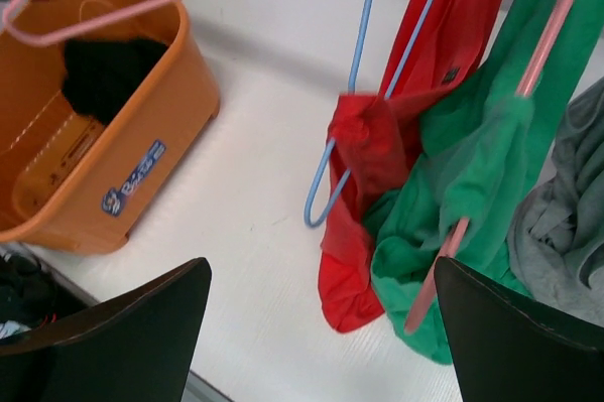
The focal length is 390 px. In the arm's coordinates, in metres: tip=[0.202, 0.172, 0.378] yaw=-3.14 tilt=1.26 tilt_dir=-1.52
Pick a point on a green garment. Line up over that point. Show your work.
Green garment: at (487, 137)
Spot straight below the gripper: (370, 345)
Gap right in the picture ≈ 0.072 m
Gap up in the picture ≈ 0.060 m
Picture right, in the arm's axes = (cos(yaw), sin(yaw)) = (cos(-3.14), sin(-3.14)) = (-1.000, -0.002)
Picture up, in the arm's axes = (-sin(yaw), cos(yaw)) = (0.002, -1.000)
Move = gap right * picture right + gap up * picture up = 0.072 * (-1.000, -0.002) + 0.060 * (0.002, -1.000) = (-0.072, -0.060) m
Goal = tip + move = (0.202, 0.172) + (-0.072, -0.060) = (0.130, 0.112) m
Distance to move = sqrt((-0.072)^2 + (-0.060)^2) = 0.094 m
Already lined up (within 0.02 m)? 0.094 >= 0.02, so no
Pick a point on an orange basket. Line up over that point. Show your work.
Orange basket: at (79, 179)
Spot straight below the gripper: (370, 345)
Gap right in the picture ≈ -0.315 m
Gap up in the picture ≈ 0.172 m
Picture right, in the arm's axes = (cos(yaw), sin(yaw)) = (cos(-3.14), sin(-3.14)) = (-1.000, -0.002)
Picture up, in the arm's axes = (-sin(yaw), cos(yaw)) = (0.002, -1.000)
Move = gap right * picture right + gap up * picture up = -0.315 * (-1.000, -0.002) + 0.172 * (0.002, -1.000) = (0.315, -0.171) m
Goal = tip + move = (0.202, 0.172) + (0.315, -0.171) = (0.517, 0.001) m
Distance to move = sqrt(0.315^2 + (-0.171)^2) = 0.358 m
Already lined up (within 0.02 m)? 0.358 >= 0.02, so no
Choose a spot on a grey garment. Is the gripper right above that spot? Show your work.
Grey garment: at (577, 233)
Spot straight below the gripper: (370, 345)
Gap right in the picture ≈ 0.234 m
Gap up in the picture ≈ 0.109 m
Picture right, in the arm's axes = (cos(yaw), sin(yaw)) = (cos(-3.14), sin(-3.14)) = (-1.000, -0.002)
Picture up, in the arm's axes = (-sin(yaw), cos(yaw)) = (0.002, -1.000)
Move = gap right * picture right + gap up * picture up = 0.234 * (-1.000, -0.002) + 0.109 * (0.002, -1.000) = (-0.234, -0.109) m
Goal = tip + move = (0.202, 0.172) + (-0.234, -0.109) = (-0.032, 0.063) m
Distance to move = sqrt((-0.234)^2 + (-0.109)^2) = 0.258 m
Lined up (within 0.02 m)? 0.258 >= 0.02, so no
